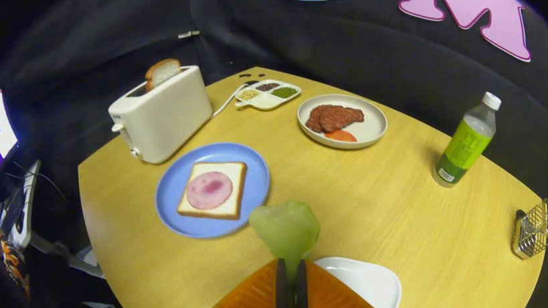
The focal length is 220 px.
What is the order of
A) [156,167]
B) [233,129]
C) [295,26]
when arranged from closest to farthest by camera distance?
[156,167], [233,129], [295,26]

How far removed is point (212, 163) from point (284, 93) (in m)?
0.331

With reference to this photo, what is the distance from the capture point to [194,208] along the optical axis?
30.4cm

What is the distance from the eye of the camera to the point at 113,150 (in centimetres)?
50.1

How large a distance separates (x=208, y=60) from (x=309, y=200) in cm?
99.5

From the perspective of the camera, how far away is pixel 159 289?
0.730 feet

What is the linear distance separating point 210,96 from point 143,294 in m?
0.615

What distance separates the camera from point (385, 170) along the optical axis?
1.183ft

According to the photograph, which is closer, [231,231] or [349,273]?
[349,273]

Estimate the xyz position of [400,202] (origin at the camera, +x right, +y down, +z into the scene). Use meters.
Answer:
(0.205, 0.086, 0.303)

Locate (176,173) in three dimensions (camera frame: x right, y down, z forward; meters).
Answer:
(-0.182, 0.037, 0.375)

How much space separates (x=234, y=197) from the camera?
1.030 feet

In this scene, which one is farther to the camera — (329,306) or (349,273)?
(349,273)

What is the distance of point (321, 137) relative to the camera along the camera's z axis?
1.329ft

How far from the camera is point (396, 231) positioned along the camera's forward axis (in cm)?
26.3

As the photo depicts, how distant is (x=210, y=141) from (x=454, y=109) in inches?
24.46

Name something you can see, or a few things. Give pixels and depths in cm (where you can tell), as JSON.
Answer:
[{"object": "bread", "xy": [212, 190], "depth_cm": 32.4}, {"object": "worktop", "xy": [368, 209], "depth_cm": 30.0}, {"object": "leafy greens", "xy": [285, 231]}]

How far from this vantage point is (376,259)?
0.234m
